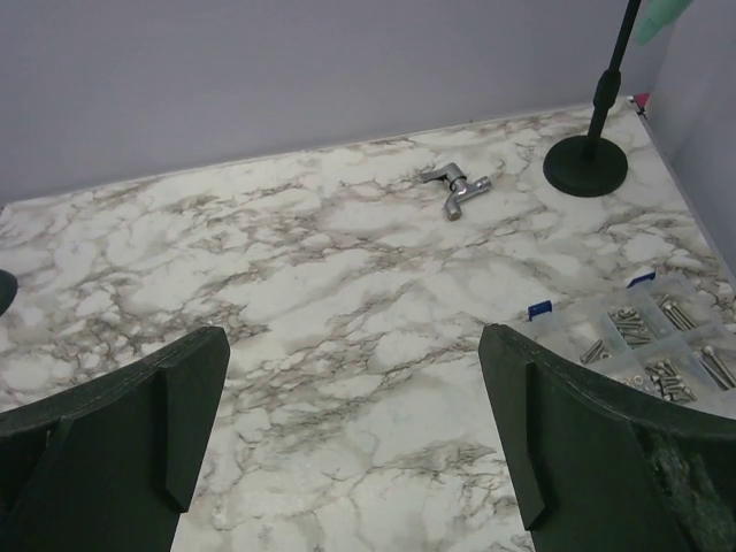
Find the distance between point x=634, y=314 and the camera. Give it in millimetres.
508 millimetres
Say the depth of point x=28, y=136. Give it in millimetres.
721 millimetres
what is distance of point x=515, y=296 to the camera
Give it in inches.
21.8 inches
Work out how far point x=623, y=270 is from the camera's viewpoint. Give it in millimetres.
546 millimetres
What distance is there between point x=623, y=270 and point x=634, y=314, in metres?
0.064 metres
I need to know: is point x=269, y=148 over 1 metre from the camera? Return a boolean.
False
